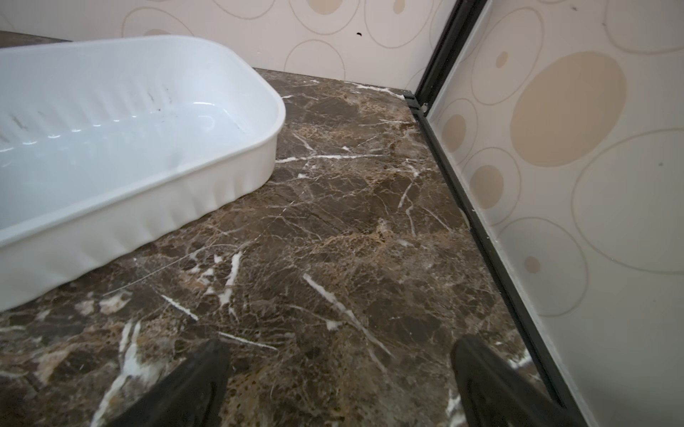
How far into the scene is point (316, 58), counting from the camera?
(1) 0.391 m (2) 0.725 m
1
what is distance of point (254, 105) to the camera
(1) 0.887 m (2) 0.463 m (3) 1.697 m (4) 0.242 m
4
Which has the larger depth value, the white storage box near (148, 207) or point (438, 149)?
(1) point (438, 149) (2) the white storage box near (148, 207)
1
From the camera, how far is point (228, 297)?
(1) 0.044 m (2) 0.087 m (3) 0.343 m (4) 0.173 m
4
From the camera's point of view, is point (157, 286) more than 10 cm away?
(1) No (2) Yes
2
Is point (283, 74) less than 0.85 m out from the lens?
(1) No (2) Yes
2
